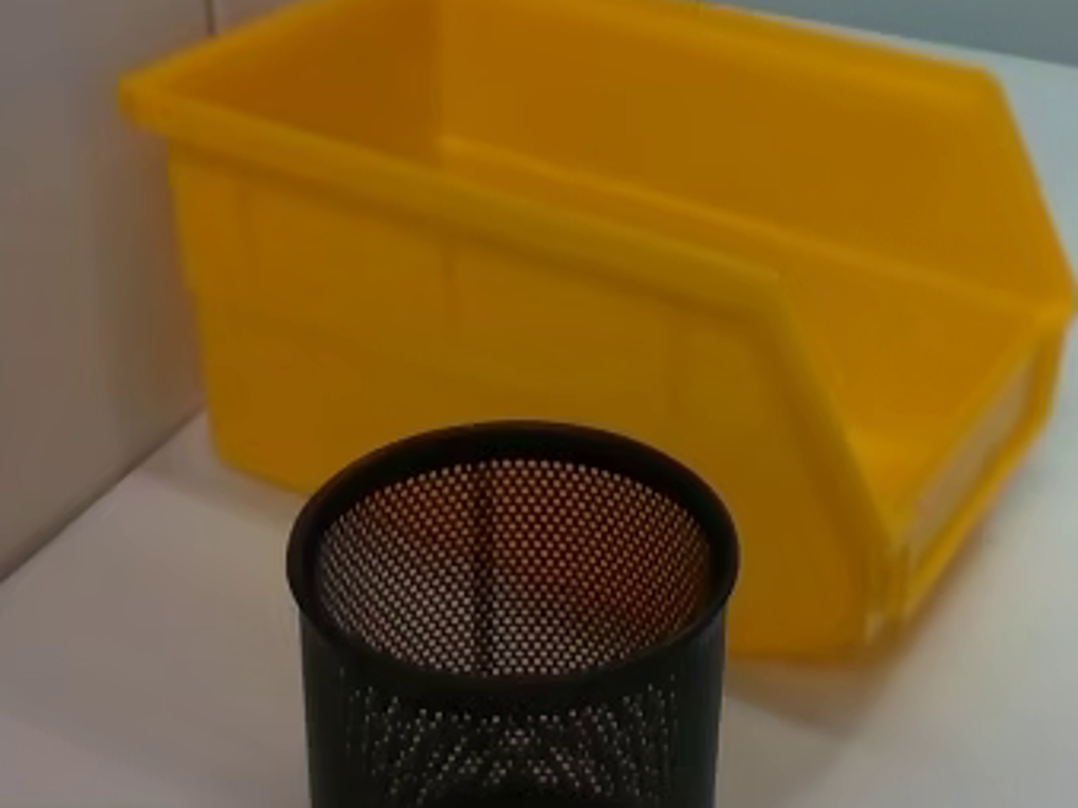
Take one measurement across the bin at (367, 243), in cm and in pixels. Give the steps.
Real span ≈ 24.0 cm
Edge pixels: (177, 195), (1048, 408)
Span in pixels = √((1048 - 177)² + (408 - 195)²) = 897 px
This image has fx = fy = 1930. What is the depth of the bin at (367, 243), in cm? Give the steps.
Distance from the camera = focal length · real span / span in pixels = 1930 · 24.0 / 897 = 51.6 cm
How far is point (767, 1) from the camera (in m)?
0.92
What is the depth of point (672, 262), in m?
0.43
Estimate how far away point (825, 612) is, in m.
0.47
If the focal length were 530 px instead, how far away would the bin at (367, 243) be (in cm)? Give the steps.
Distance from the camera = focal length · real span / span in pixels = 530 · 24.0 / 897 = 14.2 cm
